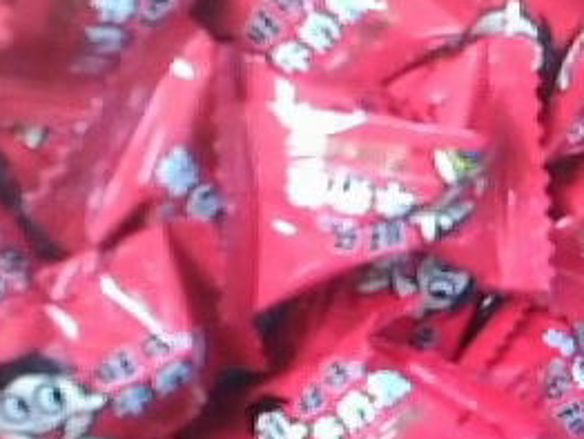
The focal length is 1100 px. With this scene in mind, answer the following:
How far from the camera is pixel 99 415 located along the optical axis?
0.123 meters

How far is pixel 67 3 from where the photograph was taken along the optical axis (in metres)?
0.119

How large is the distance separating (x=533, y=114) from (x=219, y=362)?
0.157ft

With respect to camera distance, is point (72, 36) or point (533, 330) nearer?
point (72, 36)

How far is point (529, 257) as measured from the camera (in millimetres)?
133

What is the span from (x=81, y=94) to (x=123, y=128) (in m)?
0.012

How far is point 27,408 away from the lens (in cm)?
12.0

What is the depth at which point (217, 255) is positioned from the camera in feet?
0.414

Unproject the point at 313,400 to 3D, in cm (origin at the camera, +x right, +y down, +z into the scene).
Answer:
(0.3, 2.2, 13.3)

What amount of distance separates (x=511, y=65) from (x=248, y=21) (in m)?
0.032

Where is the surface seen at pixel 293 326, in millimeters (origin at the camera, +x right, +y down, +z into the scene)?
(0, 14, 141)

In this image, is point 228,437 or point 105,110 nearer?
point 105,110

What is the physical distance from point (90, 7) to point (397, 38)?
35mm

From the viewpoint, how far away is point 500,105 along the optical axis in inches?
5.11

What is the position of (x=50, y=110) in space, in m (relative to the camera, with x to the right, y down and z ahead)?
(-0.027, -0.012, 0.131)

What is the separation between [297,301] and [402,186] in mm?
25

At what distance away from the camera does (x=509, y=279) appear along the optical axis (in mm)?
135

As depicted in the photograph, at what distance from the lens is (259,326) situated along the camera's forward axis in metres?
0.136

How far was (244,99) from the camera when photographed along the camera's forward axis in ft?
0.419

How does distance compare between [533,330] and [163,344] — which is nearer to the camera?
[163,344]

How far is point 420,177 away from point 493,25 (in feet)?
0.072
